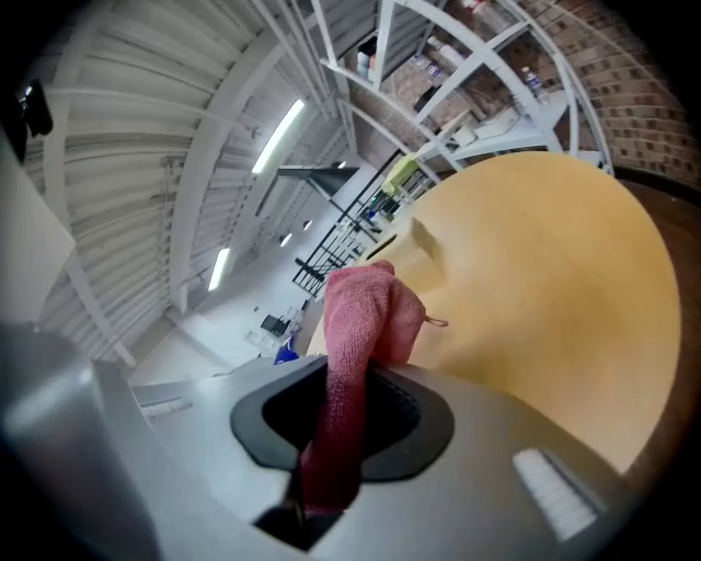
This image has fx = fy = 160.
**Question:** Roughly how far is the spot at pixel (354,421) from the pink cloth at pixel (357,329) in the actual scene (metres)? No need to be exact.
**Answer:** 0.05 m or so.

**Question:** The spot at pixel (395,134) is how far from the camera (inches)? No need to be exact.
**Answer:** About 95 in.

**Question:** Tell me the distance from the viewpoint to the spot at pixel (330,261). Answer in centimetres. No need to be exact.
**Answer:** That's 404 cm.

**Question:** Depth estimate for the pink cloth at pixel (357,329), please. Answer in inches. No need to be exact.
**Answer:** Roughly 4 in.

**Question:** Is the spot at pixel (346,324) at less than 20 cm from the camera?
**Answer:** Yep.

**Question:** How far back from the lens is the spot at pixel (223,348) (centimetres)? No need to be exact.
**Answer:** It's about 296 cm away.

